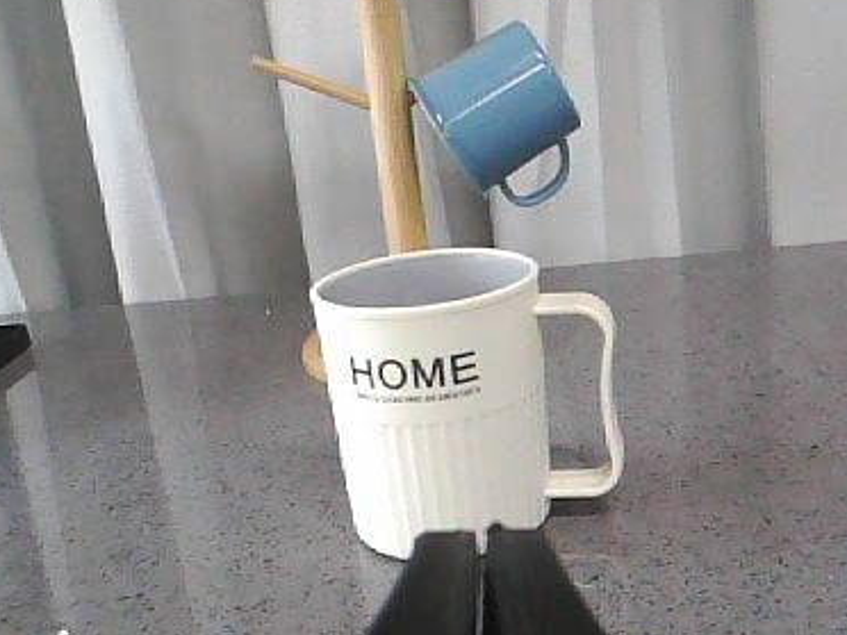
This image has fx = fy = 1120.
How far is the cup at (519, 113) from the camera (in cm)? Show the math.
Actual span ≈ 6.7 cm
Endpoints: (453, 156), (563, 86)
Apparent span = √((563 - 453)² + (156 - 86)²) = 130 px
Depth = focal length · actual span / apparent span = 1120 · 6.7 / 130 = 57.7 cm
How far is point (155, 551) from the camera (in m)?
0.43
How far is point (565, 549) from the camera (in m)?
0.40
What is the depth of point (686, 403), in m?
0.51
